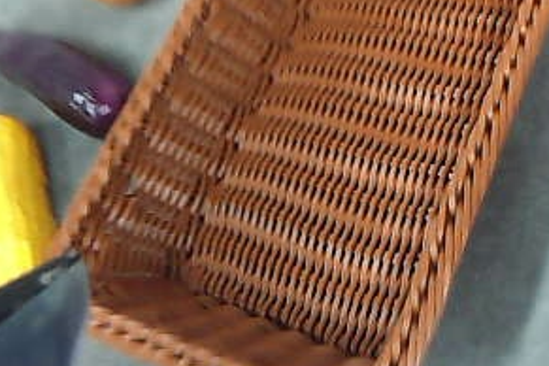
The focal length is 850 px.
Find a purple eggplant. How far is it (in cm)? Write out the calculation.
Location: (85, 91)
Edges: (37, 96), (67, 44)
Span in pixels = sqrt((67 - 37)**2 + (96 - 44)**2) = 60 px
Physical span ~ 3.6 cm
Depth = focal length * physical span / span in pixels = 850 * 3.6 / 60 = 51.0 cm
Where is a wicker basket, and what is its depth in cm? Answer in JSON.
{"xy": [278, 200], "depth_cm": 42.7}
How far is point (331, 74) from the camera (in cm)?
45.9
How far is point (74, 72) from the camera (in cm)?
49.2
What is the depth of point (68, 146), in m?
0.515
